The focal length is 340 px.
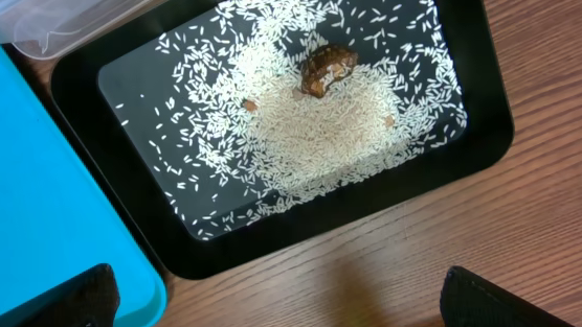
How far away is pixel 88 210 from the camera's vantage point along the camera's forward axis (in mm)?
285

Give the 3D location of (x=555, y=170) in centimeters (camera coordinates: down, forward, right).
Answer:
(0.6, 28.8, 21.9)

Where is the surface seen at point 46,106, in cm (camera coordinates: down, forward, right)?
(-4.5, 25.5, -19.1)

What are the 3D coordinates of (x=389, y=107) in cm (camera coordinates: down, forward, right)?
(-4.3, 26.2, 7.6)

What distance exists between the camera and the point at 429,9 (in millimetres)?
241

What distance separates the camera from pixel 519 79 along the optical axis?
0.26 m

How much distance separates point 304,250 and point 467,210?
0.477 ft

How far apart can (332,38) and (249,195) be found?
140mm

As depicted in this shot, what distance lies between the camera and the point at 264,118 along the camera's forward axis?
26.2 centimetres

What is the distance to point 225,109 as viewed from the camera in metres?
0.26

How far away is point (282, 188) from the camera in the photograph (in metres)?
0.28

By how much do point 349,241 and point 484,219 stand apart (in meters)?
0.12

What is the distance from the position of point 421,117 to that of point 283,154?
0.365 ft

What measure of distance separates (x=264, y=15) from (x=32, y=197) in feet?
0.81

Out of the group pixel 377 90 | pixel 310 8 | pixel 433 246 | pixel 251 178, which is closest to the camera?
pixel 310 8

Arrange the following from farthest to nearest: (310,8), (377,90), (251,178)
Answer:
1. (251,178)
2. (377,90)
3. (310,8)

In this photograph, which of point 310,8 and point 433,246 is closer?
point 310,8

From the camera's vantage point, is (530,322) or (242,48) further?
(242,48)

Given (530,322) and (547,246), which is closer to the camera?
(530,322)

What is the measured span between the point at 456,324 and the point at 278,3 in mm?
218

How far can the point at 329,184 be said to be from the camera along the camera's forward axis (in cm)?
28.3

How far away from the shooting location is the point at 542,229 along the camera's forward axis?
30.7 cm

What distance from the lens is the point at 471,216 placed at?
300 mm
